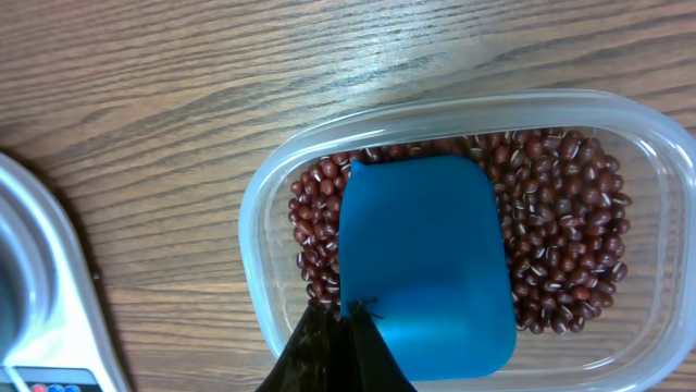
Find the distance between pixel 223,264 and the camera.
[A] 64.7 cm
[B] 22.7 cm
[C] 38.3 cm
[D] 109.4 cm
[B]
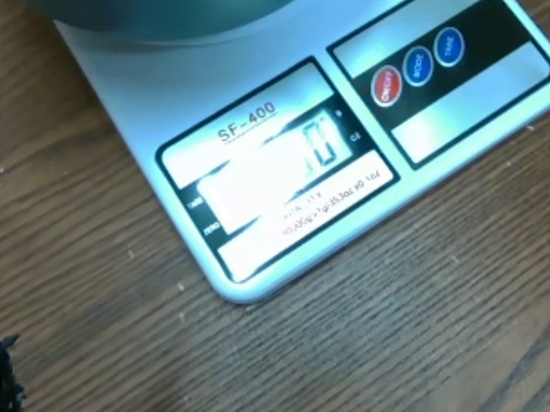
Find the distance between pixel 261,24 and the camera.
[A] 10.5 cm
[B] 21.7 cm
[C] 44.9 cm
[B]
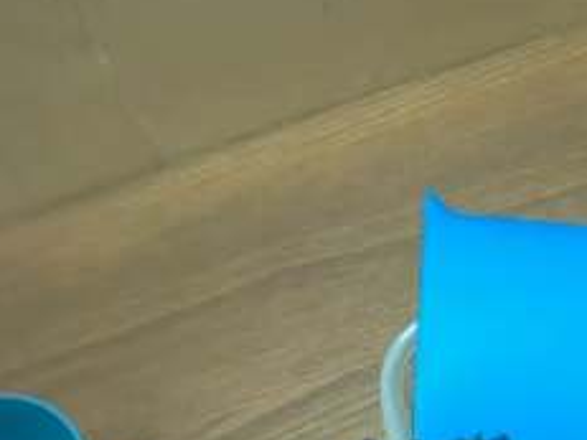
Find the distance between pixel 369,334 and the camera.
[A] 55.5 cm
[B] 27.5 cm
[C] 111.9 cm
[A]
